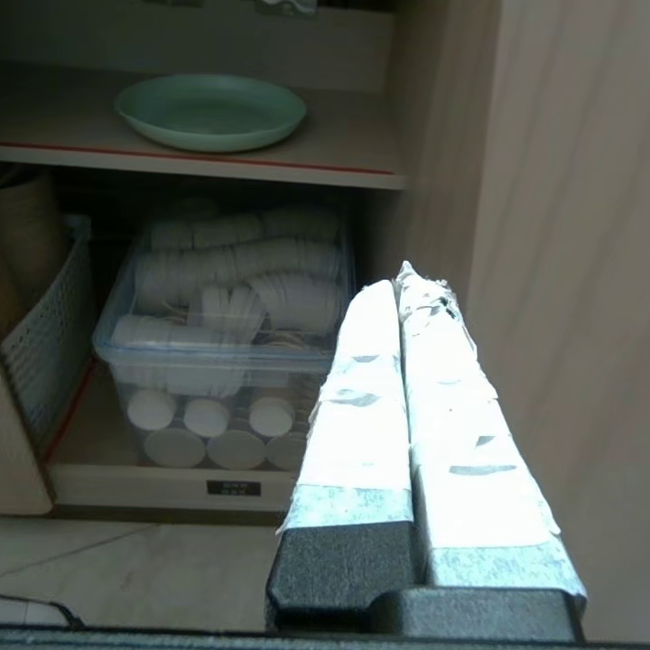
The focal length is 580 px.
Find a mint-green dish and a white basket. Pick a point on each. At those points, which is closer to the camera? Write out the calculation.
Mint-green dish: pixel (213, 114), depth ~ 69.0 cm
White basket: pixel (44, 350), depth ~ 78.0 cm
Depths: 69.0 < 78.0
Answer: mint-green dish
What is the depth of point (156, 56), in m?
0.782
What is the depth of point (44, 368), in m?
0.788
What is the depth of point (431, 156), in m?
0.475
